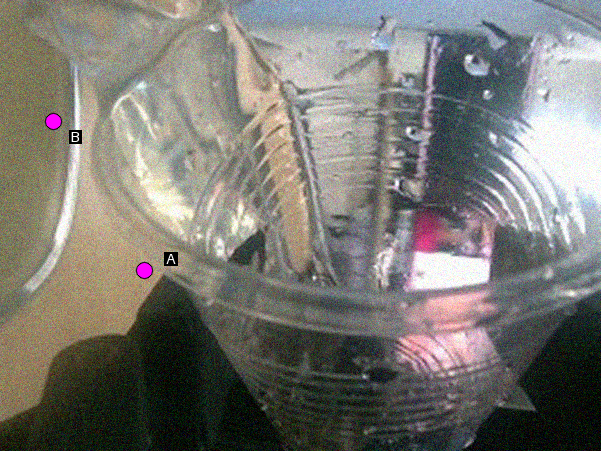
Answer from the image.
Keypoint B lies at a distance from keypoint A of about 34.3 cm.
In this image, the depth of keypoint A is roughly 48.4 cm.
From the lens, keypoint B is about 15.8 cm away.
